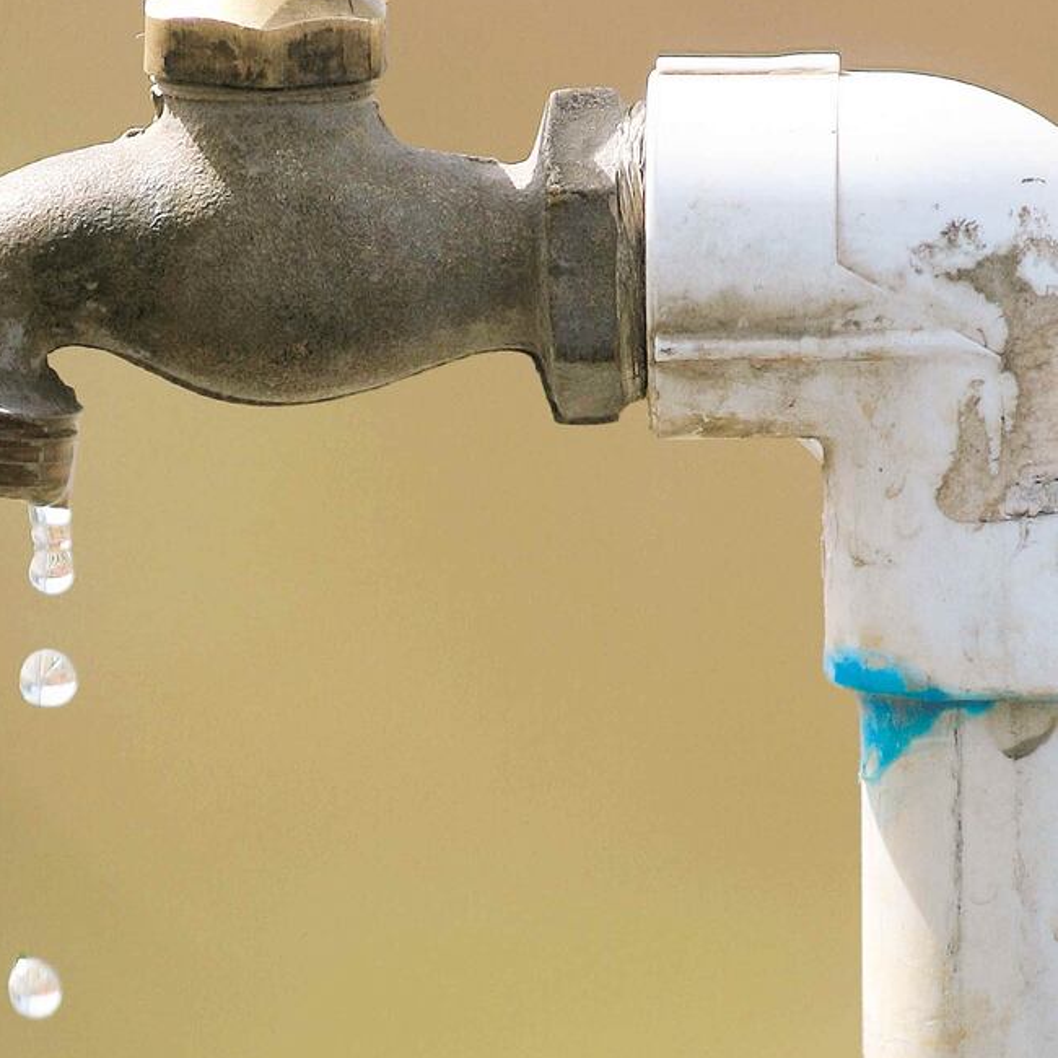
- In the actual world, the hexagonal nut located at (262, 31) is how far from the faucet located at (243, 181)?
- ~1.4 centimeters
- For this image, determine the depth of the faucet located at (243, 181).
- ~37.7 centimeters
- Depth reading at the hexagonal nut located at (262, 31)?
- ~37.5 centimeters
